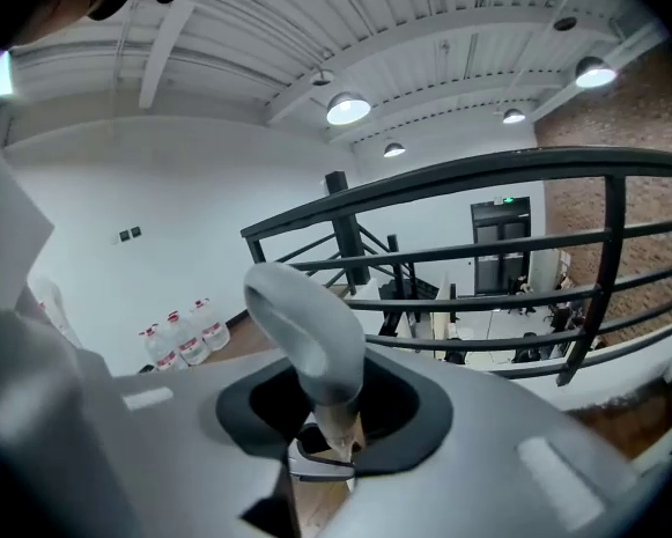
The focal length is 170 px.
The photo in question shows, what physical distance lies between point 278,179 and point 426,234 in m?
4.41

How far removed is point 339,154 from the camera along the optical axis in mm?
4034

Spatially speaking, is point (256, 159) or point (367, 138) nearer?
point (256, 159)

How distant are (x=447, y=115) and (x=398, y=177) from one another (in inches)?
218.11

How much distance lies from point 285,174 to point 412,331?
417.7cm

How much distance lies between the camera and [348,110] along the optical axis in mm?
1491

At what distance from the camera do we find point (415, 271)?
17.769ft

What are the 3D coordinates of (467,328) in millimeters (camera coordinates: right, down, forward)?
(3574, 1676, 4030)

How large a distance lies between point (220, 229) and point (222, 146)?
43.28 inches

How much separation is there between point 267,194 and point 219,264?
121.0 cm

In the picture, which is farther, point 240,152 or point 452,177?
point 240,152

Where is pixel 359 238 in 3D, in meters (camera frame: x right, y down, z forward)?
(0.233, -0.303, 1.738)

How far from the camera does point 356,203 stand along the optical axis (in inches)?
18.86

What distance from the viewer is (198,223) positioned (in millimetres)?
1595

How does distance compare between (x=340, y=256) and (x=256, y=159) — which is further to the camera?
(x=256, y=159)

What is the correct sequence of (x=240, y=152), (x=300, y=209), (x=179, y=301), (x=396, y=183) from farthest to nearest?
(x=240, y=152)
(x=179, y=301)
(x=300, y=209)
(x=396, y=183)

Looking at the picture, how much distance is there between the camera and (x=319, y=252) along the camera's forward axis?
3.18m

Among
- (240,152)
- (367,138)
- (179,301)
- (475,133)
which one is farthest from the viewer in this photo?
(367,138)

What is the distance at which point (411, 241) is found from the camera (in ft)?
17.02

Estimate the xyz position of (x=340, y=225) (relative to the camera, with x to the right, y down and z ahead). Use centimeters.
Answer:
(4.2, -40.6, 158.2)

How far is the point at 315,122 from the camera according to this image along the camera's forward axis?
9.942ft

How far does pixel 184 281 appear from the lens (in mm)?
1487

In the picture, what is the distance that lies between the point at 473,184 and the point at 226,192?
2366 millimetres
